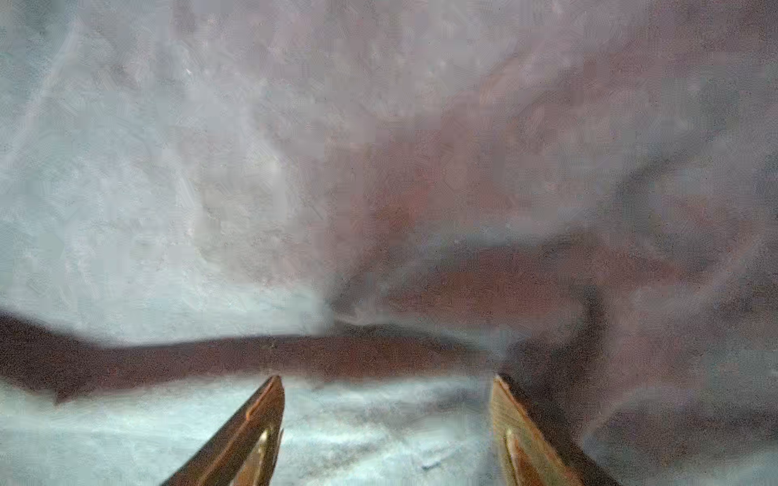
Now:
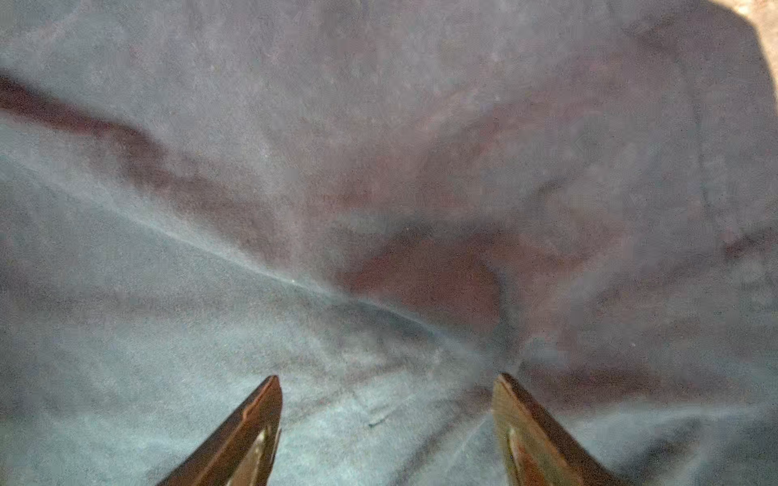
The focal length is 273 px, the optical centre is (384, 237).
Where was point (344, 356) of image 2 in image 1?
[387, 399]
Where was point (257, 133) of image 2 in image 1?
[266, 144]
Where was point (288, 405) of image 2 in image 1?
[331, 447]
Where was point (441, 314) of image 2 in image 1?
[504, 343]
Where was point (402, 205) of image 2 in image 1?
[446, 213]
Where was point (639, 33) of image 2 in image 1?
out of view
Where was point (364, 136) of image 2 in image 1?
[393, 132]
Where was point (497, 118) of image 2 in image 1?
[567, 89]
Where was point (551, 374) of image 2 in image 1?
[656, 411]
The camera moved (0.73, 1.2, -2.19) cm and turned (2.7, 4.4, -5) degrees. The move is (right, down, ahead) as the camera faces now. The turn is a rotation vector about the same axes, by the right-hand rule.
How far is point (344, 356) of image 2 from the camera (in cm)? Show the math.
In image 1: (387, 399)
Lens distortion: small, but non-square pixels can throw off triangulation
Estimated depth ≈ 13.1 cm
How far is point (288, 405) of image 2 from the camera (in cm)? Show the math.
In image 1: (331, 447)
Lens distortion: small, but non-square pixels can throw off triangulation
Estimated depth ≈ 13.7 cm
